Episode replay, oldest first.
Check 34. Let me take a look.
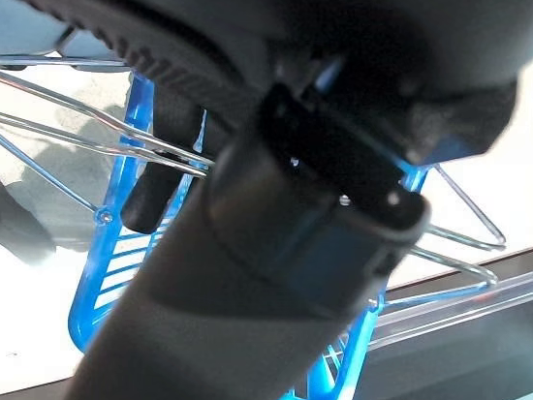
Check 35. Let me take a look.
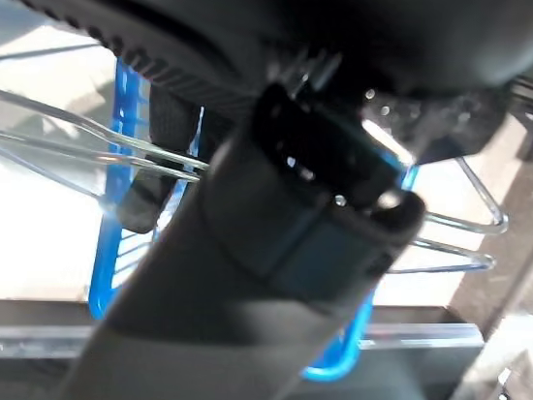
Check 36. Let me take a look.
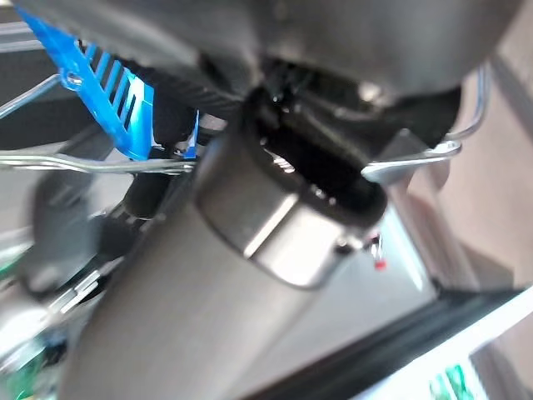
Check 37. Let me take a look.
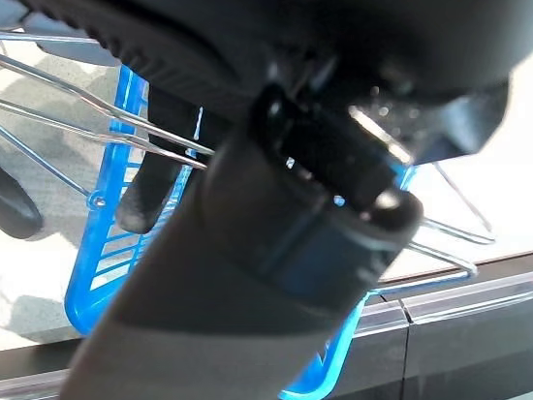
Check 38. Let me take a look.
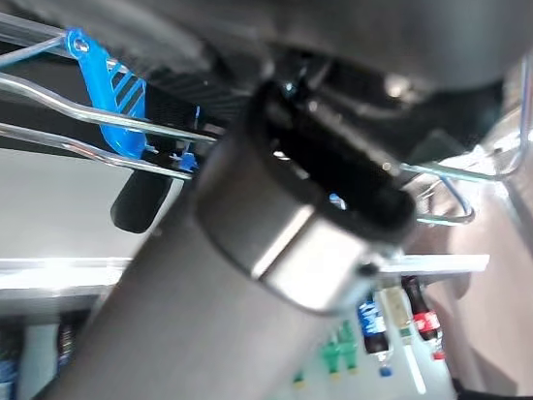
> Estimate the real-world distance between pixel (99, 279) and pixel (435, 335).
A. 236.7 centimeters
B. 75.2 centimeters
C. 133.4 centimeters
B
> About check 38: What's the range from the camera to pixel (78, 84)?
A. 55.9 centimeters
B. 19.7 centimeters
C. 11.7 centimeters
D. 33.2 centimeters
A
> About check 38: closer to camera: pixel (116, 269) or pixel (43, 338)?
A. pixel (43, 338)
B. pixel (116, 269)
B
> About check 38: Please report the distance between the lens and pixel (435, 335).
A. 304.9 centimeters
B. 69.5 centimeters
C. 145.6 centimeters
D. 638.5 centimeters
B
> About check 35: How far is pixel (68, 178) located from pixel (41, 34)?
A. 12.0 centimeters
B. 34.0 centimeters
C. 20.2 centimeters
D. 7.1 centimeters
C
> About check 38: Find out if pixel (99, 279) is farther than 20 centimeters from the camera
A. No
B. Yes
B
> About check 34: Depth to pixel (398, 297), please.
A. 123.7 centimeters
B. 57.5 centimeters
B
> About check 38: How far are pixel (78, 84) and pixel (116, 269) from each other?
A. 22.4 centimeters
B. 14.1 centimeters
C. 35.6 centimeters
C
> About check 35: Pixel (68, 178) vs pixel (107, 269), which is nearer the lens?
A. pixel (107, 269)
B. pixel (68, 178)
A
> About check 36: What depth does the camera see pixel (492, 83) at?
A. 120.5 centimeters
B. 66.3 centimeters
B
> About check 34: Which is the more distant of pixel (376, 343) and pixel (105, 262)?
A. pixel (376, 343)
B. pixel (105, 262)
A
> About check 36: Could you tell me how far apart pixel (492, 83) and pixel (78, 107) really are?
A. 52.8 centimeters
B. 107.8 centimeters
B
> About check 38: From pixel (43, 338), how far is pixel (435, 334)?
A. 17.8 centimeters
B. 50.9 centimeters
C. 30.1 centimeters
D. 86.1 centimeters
D
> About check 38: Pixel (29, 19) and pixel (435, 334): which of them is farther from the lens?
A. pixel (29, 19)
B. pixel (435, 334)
B
